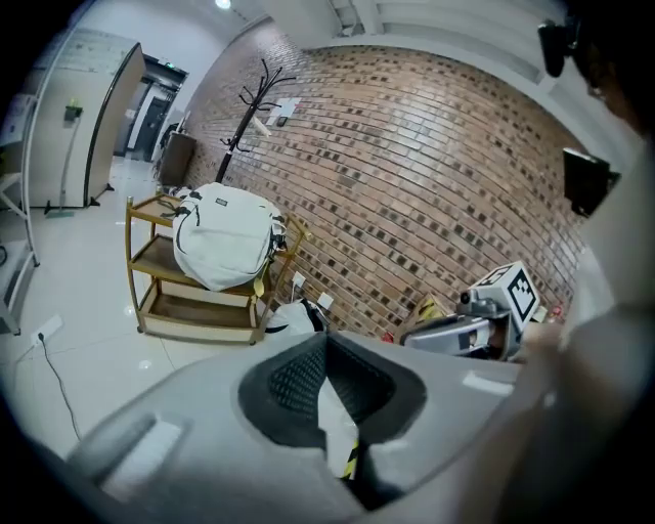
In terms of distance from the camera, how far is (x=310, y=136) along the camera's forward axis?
0.951m

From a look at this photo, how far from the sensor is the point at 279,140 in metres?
1.069

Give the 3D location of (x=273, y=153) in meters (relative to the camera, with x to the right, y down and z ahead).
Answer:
(-0.442, -0.888, 1.103)

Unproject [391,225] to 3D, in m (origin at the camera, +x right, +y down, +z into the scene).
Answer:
(0.353, -0.186, 0.801)

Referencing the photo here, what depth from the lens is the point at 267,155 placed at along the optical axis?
3.717 feet

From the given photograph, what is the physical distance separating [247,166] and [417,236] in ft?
5.058

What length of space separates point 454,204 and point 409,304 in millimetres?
594

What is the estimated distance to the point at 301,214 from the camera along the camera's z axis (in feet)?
3.384

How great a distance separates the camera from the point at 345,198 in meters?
0.894

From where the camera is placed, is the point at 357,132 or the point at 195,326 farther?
the point at 357,132

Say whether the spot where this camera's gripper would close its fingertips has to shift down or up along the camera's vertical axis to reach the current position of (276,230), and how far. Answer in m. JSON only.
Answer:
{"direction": "up", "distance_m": 0.175}

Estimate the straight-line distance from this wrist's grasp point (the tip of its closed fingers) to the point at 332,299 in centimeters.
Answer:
90.4

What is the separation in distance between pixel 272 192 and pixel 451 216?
1.209m

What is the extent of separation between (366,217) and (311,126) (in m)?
0.829

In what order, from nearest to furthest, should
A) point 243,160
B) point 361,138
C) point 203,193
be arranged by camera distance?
point 203,193 → point 361,138 → point 243,160

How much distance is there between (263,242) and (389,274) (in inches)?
26.24

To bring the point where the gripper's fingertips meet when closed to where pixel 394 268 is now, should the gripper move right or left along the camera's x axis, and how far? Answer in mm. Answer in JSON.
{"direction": "right", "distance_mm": 366}

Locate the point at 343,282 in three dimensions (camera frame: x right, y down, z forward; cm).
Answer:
(10.2, 14.6, 94.9)

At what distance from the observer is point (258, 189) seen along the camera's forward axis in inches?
47.07

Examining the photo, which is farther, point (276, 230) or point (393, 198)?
point (393, 198)

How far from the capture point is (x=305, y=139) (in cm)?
97.0

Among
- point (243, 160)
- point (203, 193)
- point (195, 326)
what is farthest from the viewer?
point (243, 160)

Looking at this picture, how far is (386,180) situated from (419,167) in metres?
0.198

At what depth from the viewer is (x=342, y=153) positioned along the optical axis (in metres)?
0.871

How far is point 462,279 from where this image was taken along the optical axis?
66.2 cm

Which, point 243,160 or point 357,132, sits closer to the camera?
point 357,132

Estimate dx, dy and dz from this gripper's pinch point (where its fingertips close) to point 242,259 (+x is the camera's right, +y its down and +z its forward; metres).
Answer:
(-0.279, -0.054, 0.350)
